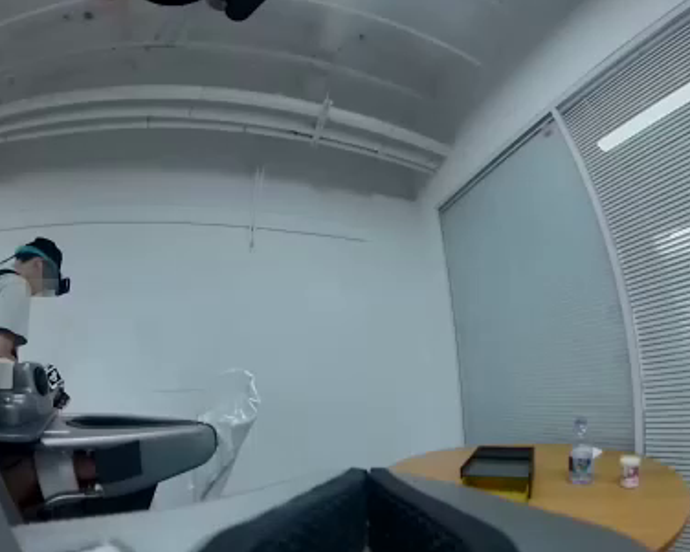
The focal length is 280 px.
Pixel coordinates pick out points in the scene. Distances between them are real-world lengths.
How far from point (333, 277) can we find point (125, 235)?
1.507 meters

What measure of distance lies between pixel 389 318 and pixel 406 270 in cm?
44.2

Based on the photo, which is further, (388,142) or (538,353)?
(388,142)

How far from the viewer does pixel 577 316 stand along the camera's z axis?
1023mm

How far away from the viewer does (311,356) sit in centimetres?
170.9

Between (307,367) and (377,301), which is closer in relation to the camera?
(307,367)

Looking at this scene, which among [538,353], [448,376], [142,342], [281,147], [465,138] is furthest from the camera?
[281,147]

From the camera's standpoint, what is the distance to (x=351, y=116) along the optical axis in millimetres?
1852

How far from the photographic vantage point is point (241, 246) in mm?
1901

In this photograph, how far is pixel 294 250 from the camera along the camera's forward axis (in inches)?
78.57

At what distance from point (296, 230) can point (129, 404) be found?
1.590 metres

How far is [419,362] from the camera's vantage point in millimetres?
1887

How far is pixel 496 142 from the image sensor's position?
1638mm

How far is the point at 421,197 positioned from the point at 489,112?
3.003 feet

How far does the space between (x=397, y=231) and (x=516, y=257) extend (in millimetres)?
1066

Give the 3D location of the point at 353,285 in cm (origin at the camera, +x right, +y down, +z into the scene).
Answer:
(5.8, 6.4, 200.1)

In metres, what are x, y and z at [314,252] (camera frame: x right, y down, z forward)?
(-0.219, -0.175, 2.031)

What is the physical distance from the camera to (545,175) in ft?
4.214

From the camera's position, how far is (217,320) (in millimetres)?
1659

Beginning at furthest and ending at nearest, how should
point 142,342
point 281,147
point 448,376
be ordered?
point 281,147 > point 448,376 > point 142,342

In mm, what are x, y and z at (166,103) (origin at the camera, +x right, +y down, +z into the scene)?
(-1179, -1181, 1605)

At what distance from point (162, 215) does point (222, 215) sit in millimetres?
442
